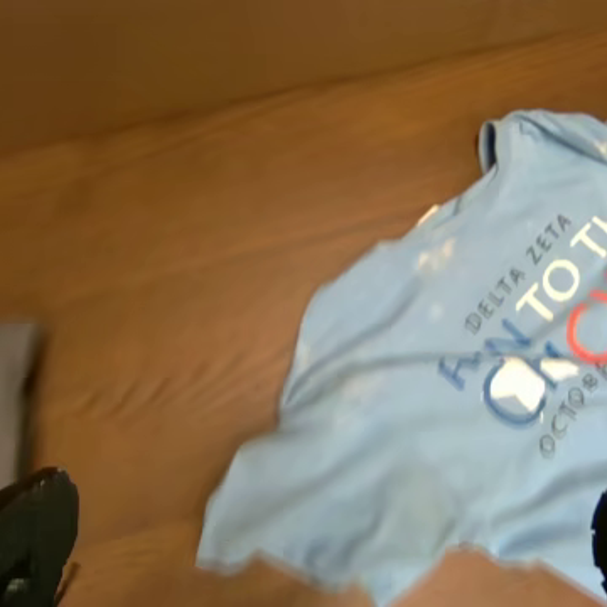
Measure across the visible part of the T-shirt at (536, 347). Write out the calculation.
Physical span ≈ 42.0 cm
Edges: (535, 112), (537, 559)
Apparent span = sqrt((537 - 535)^2 + (559 - 112)^2) = 447 px
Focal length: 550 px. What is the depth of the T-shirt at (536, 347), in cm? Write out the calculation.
Depth = focal length * physical span / apparent span = 550 * 42.0 / 447 = 51.7 cm
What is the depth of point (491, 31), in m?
0.573
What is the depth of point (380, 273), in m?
0.508
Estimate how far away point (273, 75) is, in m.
0.539
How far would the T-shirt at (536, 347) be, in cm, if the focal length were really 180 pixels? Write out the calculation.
Depth = focal length * physical span / apparent span = 180 * 42.0 / 447 = 16.9 cm
